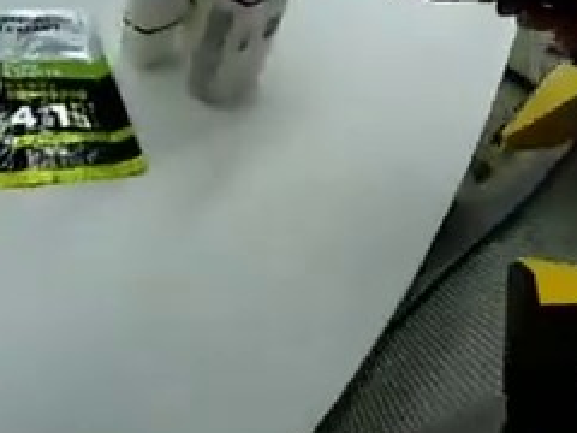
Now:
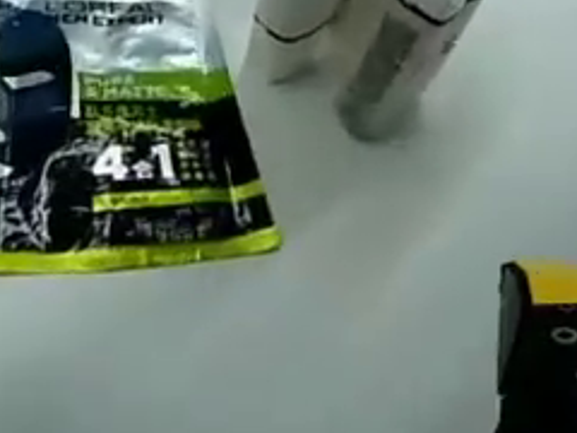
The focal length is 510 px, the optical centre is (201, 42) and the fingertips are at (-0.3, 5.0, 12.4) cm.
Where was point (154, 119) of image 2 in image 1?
[54, 90]
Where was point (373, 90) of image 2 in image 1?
[210, 62]
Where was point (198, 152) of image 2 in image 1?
[86, 110]
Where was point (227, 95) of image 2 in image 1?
[106, 75]
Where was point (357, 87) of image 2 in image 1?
[199, 62]
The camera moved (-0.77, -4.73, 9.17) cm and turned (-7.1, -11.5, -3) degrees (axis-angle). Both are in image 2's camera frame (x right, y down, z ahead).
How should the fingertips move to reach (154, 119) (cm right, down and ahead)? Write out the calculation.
Match in image 1: (54, 90)
Lens distortion: small
With the camera's turn undone = (54, 90) rotated by (7.1, 11.5, 3) degrees = (160, 21)
Disparity in y = 21 - 119 = -98 px
Pixels from centre = 21 - 42 = -21 px
Depth = (focal length × move down - pixels from centre × move ahead) / disparity = (510 × (-4.73) - (-21) × 9.17) / (-98) = (-2412.3 - (-192.57)) / (-98) = -2219.73 / (-98) = 22.7 cm
Right of the camera = (x - centre x) × depth / focal length = (154 - 201) × 22.7 / 510 = -2.1 cm
Down from the camera = (y - centre y) × depth / focal length = (119 - 42) × 22.7 / 510 = 3.4 cm
From the fingertips = (right, down, depth) - fingertips = (-2.1, 3.4, 22.7) - (-0.3, 5.0, 12.4) = (-1.8, -1.6, 10.3) cm
If I closed now, would that point be between the fingertips? no
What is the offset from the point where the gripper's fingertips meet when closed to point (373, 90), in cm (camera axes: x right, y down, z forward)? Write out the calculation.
Match in image 1: (210, 62)
Lens distortion: small
With the camera's turn undone = (210, 62) rotated by (7.1, 11.5, 3) degrees = (315, 1)
Disparity in y = 1 - 90 = -89 px
Pixels from centre = 1 - 42 = -41 px
Depth = (focal length × move down - pixels from centre × move ahead) / disparity = (510 × (-4.73) - (-41) × 9.17) / (-89) = (-2412.3 - (-375.97)) / (-89) = -2036.33 / (-89) = 22.9 cm
Right of the camera ≈ 8.1 cm
Down from the camera ≈ 2.2 cm
From the fingertips = (right, down, depth) - fingertips = (8.1, 2.2, 22.9) - (-0.3, 5.0, 12.4) = (8.4, -2.8, 10.5) cm
If I closed now, would that point be between the fingertips? no
